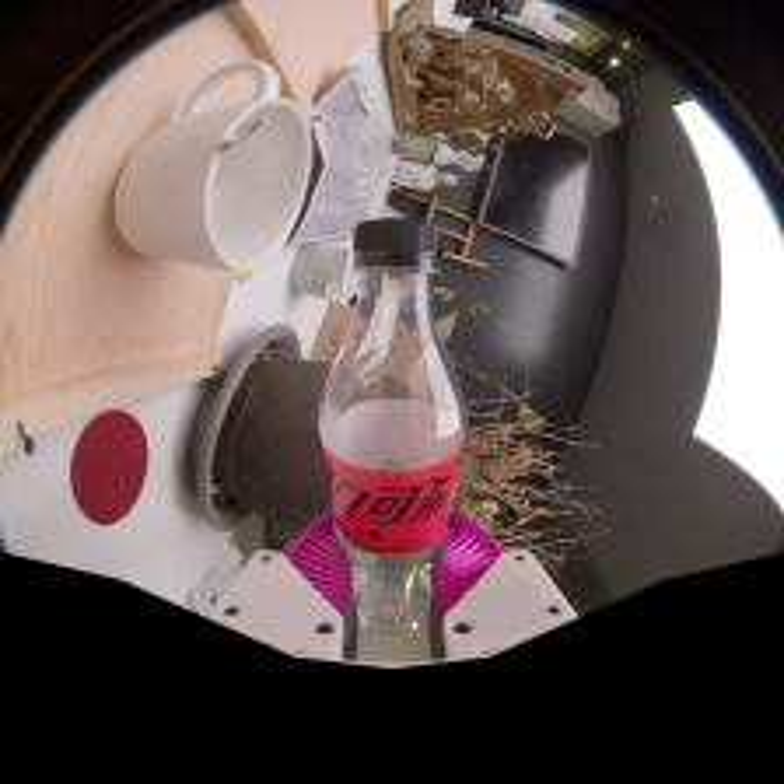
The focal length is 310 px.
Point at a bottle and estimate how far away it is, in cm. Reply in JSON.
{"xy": [393, 414], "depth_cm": 8.3}
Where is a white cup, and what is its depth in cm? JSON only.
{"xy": [225, 187], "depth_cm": 14.0}
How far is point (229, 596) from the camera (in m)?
0.06
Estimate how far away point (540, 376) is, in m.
2.41
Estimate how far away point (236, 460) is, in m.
0.28
